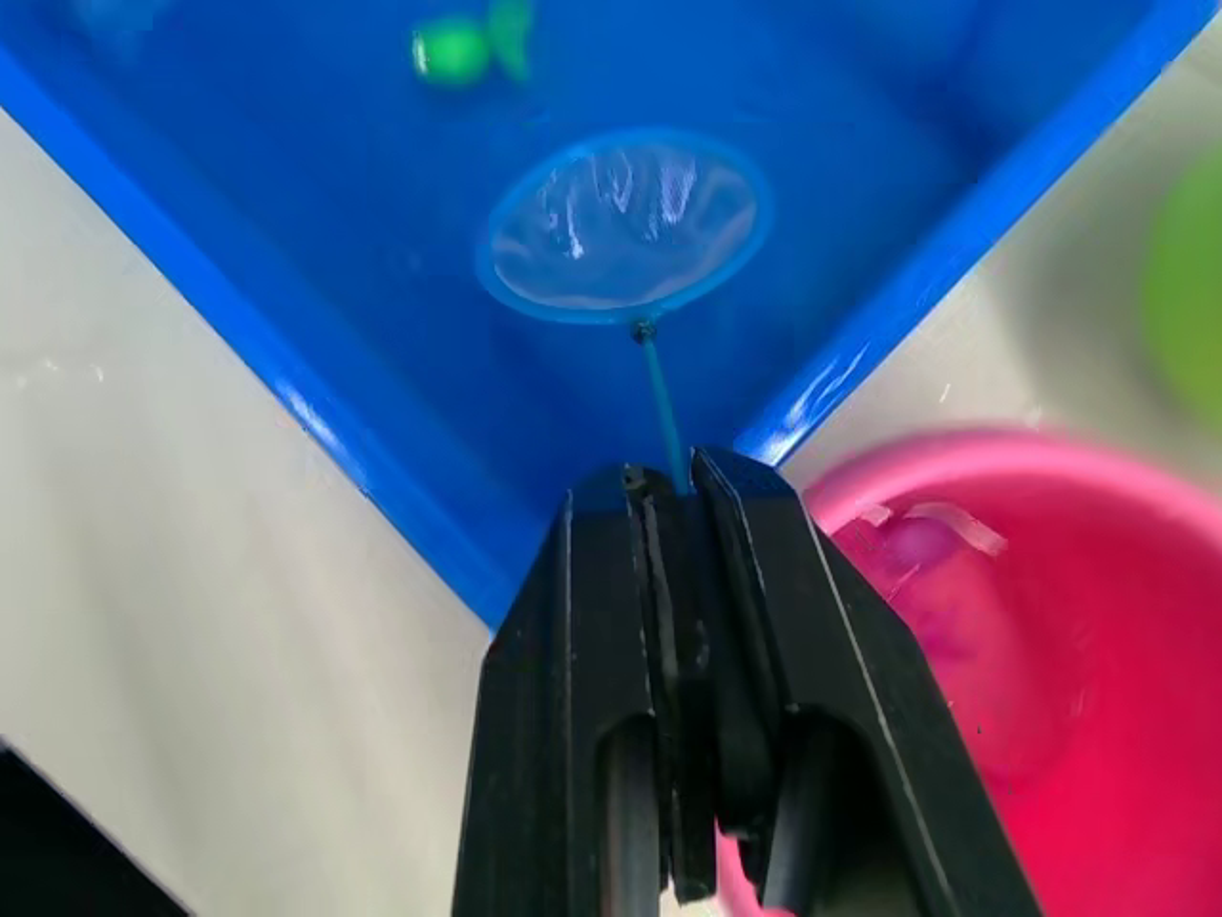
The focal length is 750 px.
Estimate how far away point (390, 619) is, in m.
0.222
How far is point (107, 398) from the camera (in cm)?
24.5
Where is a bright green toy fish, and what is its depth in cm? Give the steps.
Pixel: (455, 48)
Edge pixels: (411, 50), (527, 39)
Size in the image = √((527 − 411)² + (50 − 39)²) = 117 px
Real size ≈ 3.6 cm
Distance = focal length × real size / size in the image = 750 × 3.6 / 117 = 23.1 cm
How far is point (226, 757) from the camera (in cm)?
22.2
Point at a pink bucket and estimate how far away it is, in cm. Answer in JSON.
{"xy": [1072, 639], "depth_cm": 18.4}
